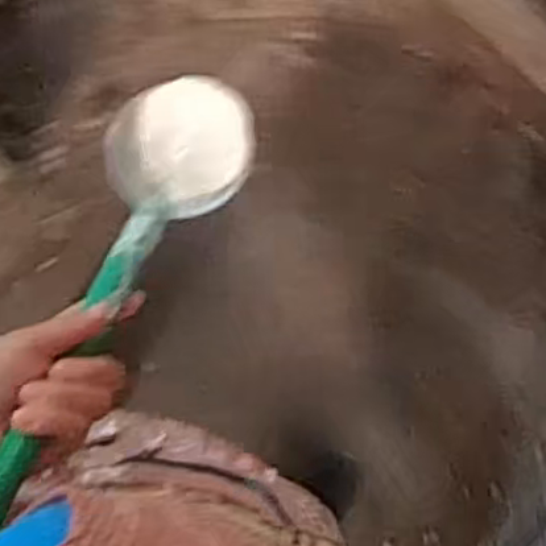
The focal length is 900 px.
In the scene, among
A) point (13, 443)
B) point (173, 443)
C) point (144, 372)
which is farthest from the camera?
point (144, 372)

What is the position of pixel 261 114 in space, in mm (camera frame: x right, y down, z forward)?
(-18, -267, 1532)

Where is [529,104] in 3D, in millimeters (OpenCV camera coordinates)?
(439, -288, 1540)

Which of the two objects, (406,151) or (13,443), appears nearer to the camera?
(13,443)

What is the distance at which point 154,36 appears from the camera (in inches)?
58.79

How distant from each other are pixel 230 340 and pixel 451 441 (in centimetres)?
40.0

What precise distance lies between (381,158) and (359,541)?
2.073 ft

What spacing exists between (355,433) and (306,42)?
64.8cm

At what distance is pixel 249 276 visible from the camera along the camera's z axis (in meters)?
1.52

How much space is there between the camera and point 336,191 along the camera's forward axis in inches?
60.33

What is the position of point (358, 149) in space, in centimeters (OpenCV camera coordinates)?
(14.3, -20.7, 152.4)

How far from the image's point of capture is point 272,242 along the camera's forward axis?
5.026ft

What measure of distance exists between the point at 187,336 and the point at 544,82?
0.72 metres

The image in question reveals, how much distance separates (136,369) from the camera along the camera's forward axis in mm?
1439

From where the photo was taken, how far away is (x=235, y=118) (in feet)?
2.05

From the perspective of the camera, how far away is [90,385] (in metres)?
0.49

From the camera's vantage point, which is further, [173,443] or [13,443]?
[173,443]

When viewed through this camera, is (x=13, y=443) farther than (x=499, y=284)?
No

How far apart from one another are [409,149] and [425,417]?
0.45 m

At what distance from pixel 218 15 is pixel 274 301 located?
1.562ft

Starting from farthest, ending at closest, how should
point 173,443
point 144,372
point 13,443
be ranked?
point 144,372
point 173,443
point 13,443

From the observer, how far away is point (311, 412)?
4.918 feet

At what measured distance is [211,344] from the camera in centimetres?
149.1
